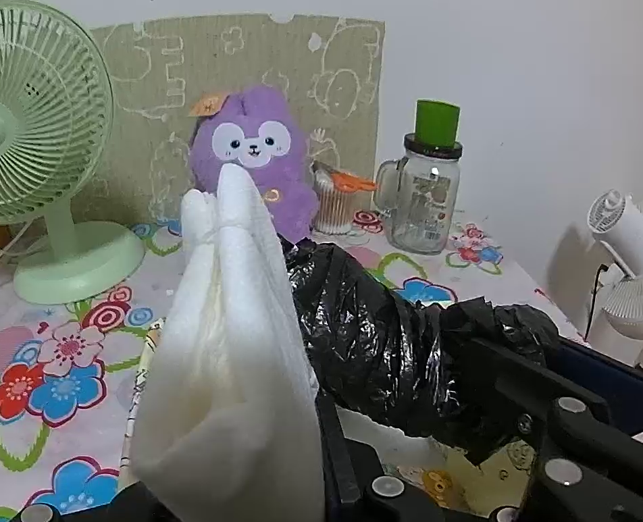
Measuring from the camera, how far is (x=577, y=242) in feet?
2.577

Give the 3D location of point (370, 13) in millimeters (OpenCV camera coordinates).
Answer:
(75, -334, 487)

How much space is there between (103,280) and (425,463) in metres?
0.372

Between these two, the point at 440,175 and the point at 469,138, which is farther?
the point at 469,138

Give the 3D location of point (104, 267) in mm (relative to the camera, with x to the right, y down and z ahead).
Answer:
(-242, 4, 421)

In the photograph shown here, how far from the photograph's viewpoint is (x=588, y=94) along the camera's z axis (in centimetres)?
61.5

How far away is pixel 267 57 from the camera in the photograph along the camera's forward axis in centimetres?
49.1

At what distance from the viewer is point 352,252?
1.678ft

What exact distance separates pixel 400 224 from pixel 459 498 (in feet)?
1.153

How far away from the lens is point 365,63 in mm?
524

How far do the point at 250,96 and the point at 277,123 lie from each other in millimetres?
57

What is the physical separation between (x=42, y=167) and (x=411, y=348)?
329 mm

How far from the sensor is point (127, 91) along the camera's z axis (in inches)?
18.30

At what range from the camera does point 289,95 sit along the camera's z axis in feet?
1.718

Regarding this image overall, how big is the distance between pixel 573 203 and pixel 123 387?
0.830 metres

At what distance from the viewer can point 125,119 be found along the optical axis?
1.582 feet

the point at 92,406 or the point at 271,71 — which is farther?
the point at 271,71

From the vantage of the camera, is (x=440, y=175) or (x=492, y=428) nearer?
(x=492, y=428)

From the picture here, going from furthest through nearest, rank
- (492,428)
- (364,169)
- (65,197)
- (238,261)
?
(364,169) → (65,197) → (492,428) → (238,261)

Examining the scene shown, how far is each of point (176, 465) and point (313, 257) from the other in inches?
3.85

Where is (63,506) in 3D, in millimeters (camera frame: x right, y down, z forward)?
(-168, 162, 201)

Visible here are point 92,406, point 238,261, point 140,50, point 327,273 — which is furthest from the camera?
point 140,50

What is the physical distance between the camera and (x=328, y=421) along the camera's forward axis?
0.312 feet
